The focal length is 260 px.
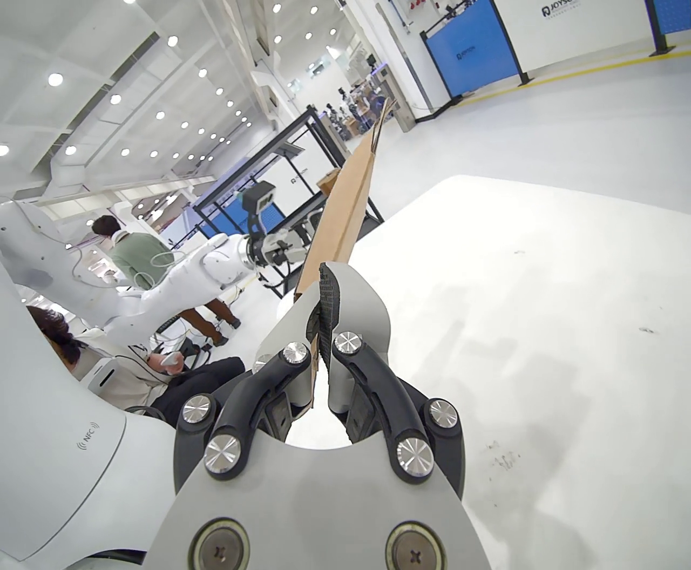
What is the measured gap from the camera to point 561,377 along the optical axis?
0.216 m

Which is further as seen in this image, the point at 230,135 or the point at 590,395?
the point at 230,135

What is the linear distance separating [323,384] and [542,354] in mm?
293

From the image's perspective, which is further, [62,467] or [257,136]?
[257,136]

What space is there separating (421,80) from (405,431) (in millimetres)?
5051

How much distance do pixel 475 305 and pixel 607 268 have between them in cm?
14.2

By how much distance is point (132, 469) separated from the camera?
1.069 feet

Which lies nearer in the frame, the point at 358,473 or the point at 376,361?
the point at 358,473

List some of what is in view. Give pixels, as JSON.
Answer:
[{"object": "cardboard", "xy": [346, 205]}]

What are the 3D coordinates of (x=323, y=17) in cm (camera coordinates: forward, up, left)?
(485.5, 517.8, 19.2)

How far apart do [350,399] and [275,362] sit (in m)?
0.030

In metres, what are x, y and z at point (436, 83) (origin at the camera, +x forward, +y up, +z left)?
(3.842, 3.003, -1.606)

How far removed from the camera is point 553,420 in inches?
7.79

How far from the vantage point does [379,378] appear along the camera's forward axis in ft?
0.252

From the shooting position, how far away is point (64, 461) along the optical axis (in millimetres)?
271

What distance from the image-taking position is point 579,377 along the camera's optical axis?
0.207 m

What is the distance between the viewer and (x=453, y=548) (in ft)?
0.144

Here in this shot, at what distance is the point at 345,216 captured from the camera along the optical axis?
16.0 centimetres
